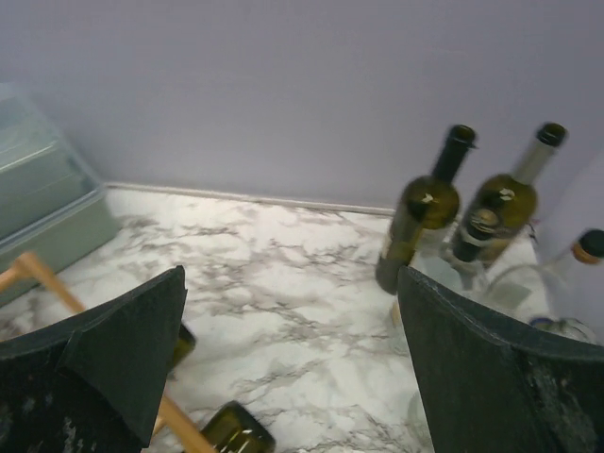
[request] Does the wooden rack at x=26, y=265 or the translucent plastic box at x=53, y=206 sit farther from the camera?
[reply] the translucent plastic box
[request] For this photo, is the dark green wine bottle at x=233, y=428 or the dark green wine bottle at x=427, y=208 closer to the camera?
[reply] the dark green wine bottle at x=233, y=428
